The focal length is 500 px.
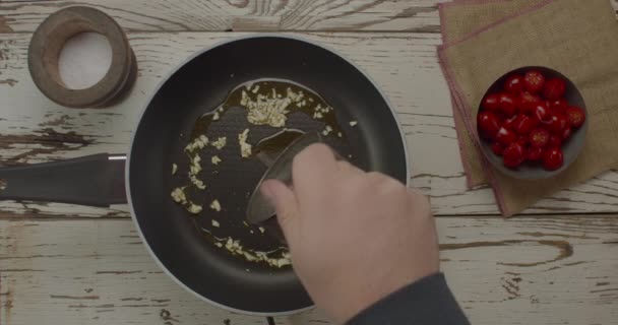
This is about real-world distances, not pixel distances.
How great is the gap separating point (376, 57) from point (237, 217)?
12.1 inches

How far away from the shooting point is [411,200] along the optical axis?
1.54ft

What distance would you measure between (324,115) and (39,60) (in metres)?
0.39

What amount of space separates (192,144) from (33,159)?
231mm

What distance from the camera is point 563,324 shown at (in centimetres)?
72

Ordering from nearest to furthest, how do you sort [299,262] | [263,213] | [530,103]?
[299,262] → [263,213] → [530,103]

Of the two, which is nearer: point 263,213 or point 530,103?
point 263,213

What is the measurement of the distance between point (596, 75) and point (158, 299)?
0.71m

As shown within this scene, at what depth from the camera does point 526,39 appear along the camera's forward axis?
2.40ft

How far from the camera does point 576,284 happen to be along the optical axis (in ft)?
2.38

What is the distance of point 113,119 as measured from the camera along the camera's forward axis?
2.36ft

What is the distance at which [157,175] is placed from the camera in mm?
720

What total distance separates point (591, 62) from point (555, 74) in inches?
3.7

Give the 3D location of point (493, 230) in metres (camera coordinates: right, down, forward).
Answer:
(0.26, 0.10, 0.72)

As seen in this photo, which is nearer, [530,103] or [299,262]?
[299,262]

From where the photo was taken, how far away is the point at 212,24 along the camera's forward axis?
0.73m

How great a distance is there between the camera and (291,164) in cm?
57

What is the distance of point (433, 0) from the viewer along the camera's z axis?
738 mm

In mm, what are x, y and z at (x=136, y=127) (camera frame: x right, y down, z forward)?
(-217, -44, 633)

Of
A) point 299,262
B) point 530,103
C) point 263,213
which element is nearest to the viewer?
point 299,262

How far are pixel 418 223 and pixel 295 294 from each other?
0.30 m

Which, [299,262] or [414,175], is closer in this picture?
[299,262]

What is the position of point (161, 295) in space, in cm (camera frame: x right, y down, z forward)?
(-21, 19, 71)
